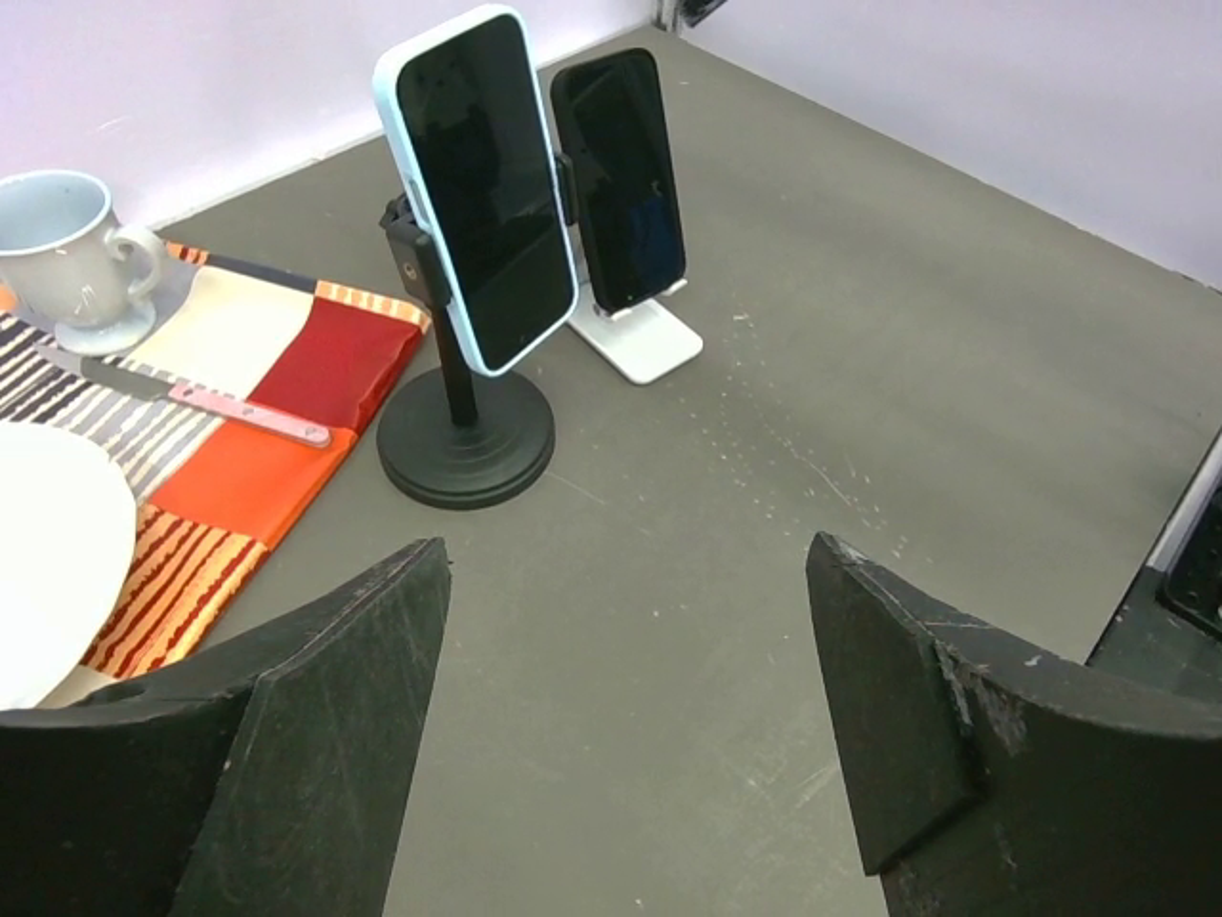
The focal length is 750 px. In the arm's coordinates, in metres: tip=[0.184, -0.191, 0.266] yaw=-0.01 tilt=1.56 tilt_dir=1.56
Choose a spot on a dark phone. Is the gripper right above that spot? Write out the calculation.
Dark phone: pixel (468, 96)
Spot straight below the gripper: (604, 846)
Error right in the image ≈ -0.062 m
Error up in the image ≈ 0.215 m
Image right, in the arm's axes = (cos(yaw), sin(yaw)) = (cos(-0.01), sin(-0.01)) = (1.000, -0.010)
Image up, in the arm's axes = (-sin(yaw), cos(yaw)) = (0.010, 1.000)
Move = error right * image right + error up * image up = -0.062 * (1.000, -0.010) + 0.215 * (0.010, 1.000) = (-0.060, 0.216) m
New position = tip + move = (0.184, -0.191) + (-0.060, 0.216) = (0.124, 0.025) m
Distance to move = sqrt((-0.060)^2 + 0.216^2) = 0.224 m
Lined up (within 0.02 m)? 0.224 >= 0.02, so no
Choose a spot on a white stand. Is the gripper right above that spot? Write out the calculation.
White stand: pixel (642, 339)
Spot straight below the gripper: (604, 846)
Error right in the image ≈ 0.020 m
Error up in the image ≈ 0.330 m
Image right, in the arm's axes = (cos(yaw), sin(yaw)) = (cos(-0.01), sin(-0.01)) = (1.000, -0.010)
Image up, in the arm's axes = (-sin(yaw), cos(yaw)) = (0.010, 1.000)
Move = error right * image right + error up * image up = 0.020 * (1.000, -0.010) + 0.330 * (0.010, 1.000) = (0.023, 0.330) m
New position = tip + move = (0.184, -0.191) + (0.023, 0.330) = (0.207, 0.139) m
Distance to move = sqrt(0.023^2 + 0.330^2) = 0.331 m
Lined up (within 0.02 m)? 0.331 >= 0.02, so no
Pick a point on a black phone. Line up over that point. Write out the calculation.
Black phone: pixel (608, 109)
Spot straight below the gripper: (604, 846)
Error right in the image ≈ -0.009 m
Error up in the image ≈ 0.356 m
Image right, in the arm's axes = (cos(yaw), sin(yaw)) = (cos(-0.01), sin(-0.01)) = (1.000, -0.010)
Image up, in the arm's axes = (-sin(yaw), cos(yaw)) = (0.010, 1.000)
Move = error right * image right + error up * image up = -0.009 * (1.000, -0.010) + 0.356 * (0.010, 1.000) = (-0.005, 0.356) m
New position = tip + move = (0.184, -0.191) + (-0.005, 0.356) = (0.179, 0.165) m
Distance to move = sqrt((-0.005)^2 + 0.356^2) = 0.356 m
Lined up already (within 0.02 m)? 0.356 >= 0.02, so no
